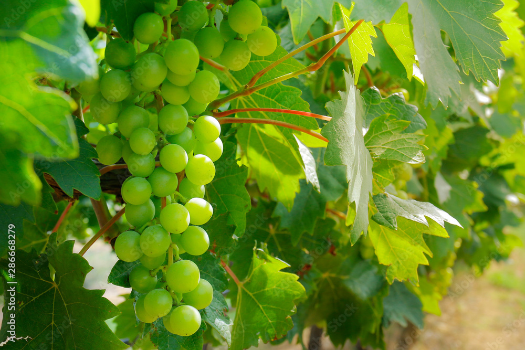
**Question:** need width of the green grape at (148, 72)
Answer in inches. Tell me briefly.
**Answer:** The green grape at (148, 72) is roughly 0.6 in across.

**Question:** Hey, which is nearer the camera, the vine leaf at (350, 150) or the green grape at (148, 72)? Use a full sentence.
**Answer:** Looking at the vine leaf at (350, 150) and the green grape at (148, 72), the camera sits closer to the green grape.

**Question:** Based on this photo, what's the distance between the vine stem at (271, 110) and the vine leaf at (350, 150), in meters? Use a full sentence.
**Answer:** Going straight from the vine stem at (271, 110) to the vine leaf at (350, 150) covers 0.052 m.

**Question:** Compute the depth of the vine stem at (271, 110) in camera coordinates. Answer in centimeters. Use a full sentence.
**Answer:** The vine stem at (271, 110) has a depth from the camera of 25.8 cm.

